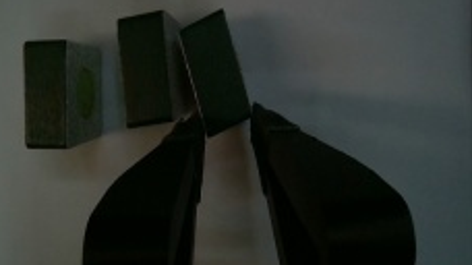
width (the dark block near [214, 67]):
0.8 inches.
